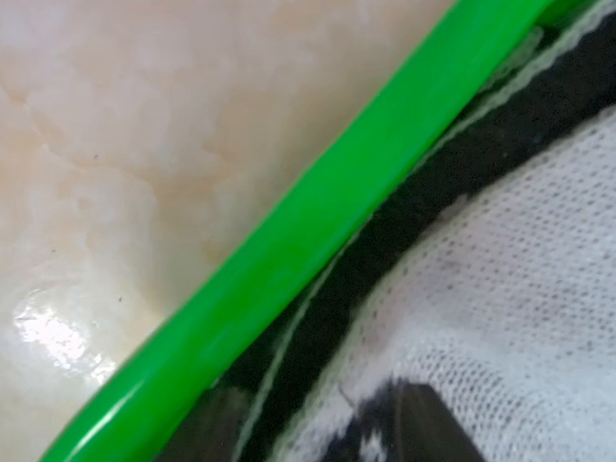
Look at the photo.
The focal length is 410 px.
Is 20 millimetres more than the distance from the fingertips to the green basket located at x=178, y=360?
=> No
